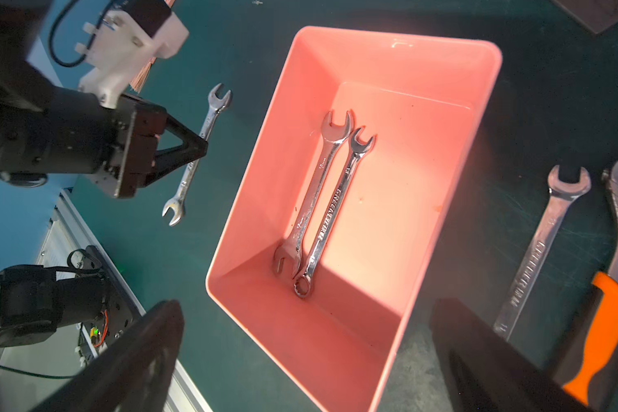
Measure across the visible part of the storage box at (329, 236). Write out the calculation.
True size ≈ 23.8 cm
Edge pixels: (282, 368), (402, 34)
Size in the image = sqrt((402 - 282)^2 + (368 - 34)^2) = 355 px
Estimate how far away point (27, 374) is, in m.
0.525
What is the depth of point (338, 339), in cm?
23.9
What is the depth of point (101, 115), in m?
0.188
